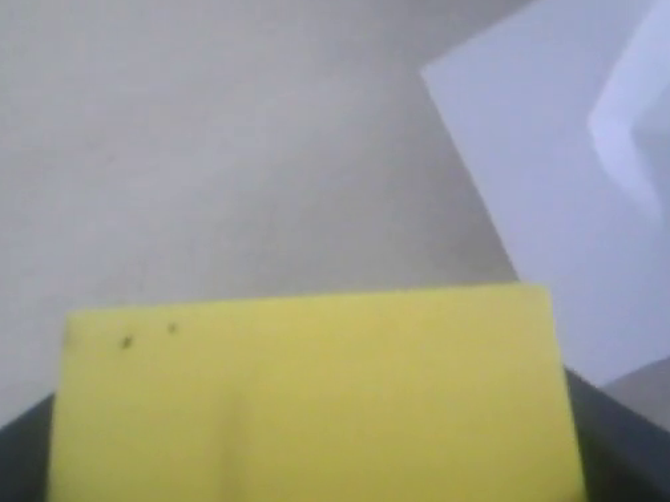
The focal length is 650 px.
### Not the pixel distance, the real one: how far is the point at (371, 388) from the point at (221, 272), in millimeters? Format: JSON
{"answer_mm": 146}

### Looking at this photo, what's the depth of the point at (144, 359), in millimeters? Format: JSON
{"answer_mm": 92}

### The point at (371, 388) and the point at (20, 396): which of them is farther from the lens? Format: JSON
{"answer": "point at (20, 396)"}

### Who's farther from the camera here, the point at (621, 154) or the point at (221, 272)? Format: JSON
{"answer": "point at (221, 272)"}

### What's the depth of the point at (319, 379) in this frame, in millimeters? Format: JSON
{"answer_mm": 89}

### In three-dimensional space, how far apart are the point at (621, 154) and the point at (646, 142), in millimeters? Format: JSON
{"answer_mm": 7}

